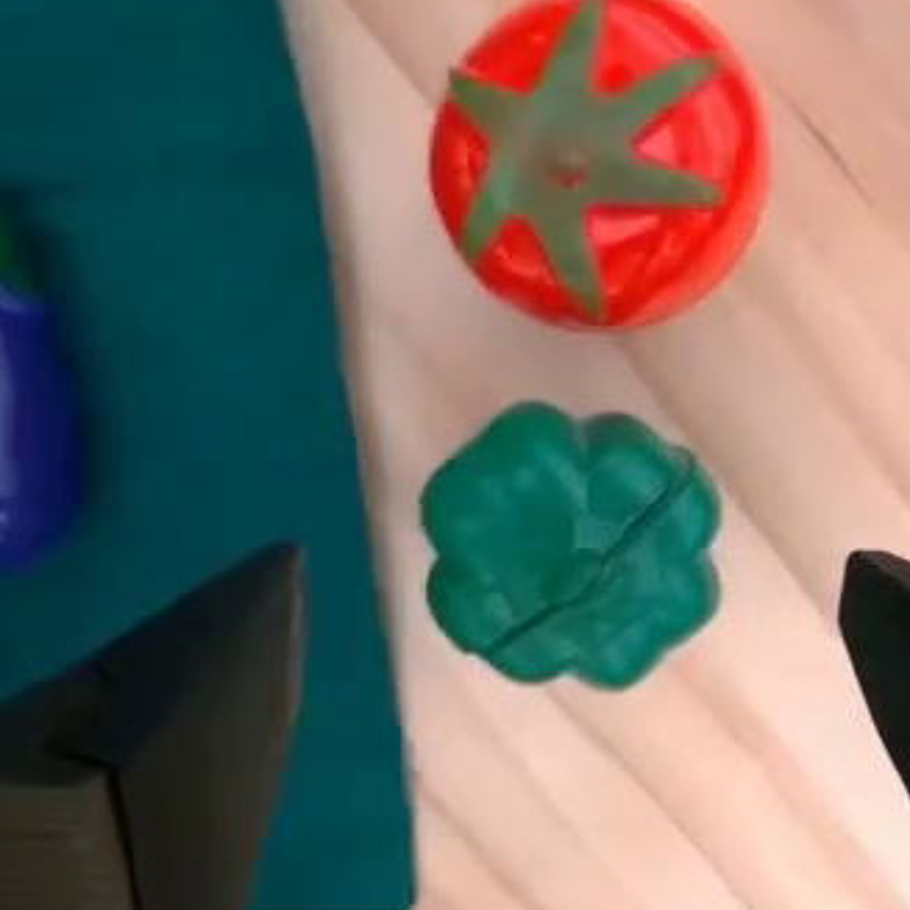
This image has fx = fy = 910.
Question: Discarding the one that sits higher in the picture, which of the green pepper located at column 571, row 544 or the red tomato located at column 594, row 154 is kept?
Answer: the green pepper

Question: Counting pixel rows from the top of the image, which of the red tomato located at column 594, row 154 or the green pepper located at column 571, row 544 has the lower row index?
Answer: the red tomato

